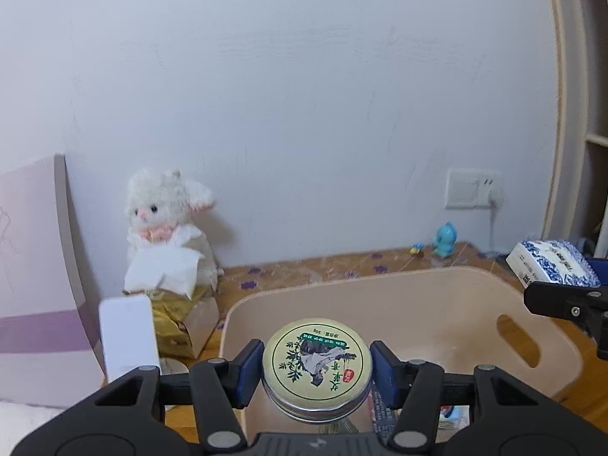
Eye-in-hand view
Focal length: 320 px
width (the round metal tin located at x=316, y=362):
0.046 m
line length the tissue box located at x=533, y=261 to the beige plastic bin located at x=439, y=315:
0.224 m
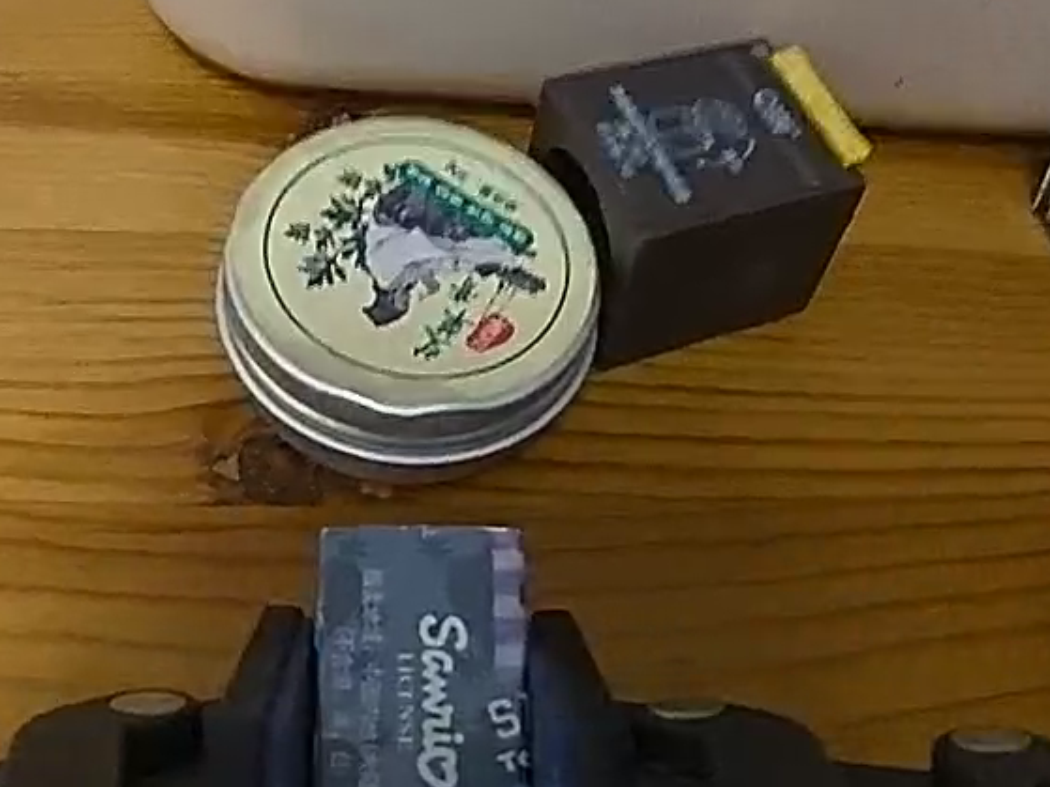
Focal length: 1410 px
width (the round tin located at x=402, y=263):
0.051 m
